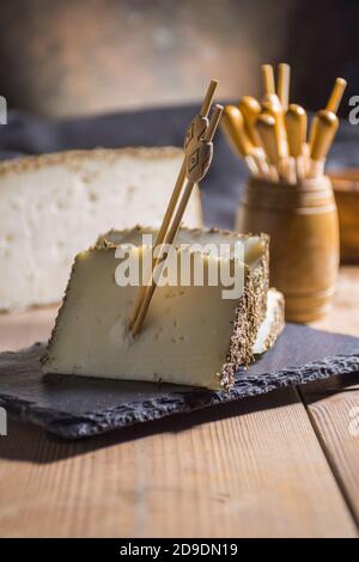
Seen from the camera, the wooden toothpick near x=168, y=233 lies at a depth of 21.1 in.
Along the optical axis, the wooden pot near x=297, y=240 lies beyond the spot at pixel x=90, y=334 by 4.2 in.
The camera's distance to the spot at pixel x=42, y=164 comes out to 27.9 in.
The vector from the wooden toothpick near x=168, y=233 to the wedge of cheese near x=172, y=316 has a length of 1.3 in.
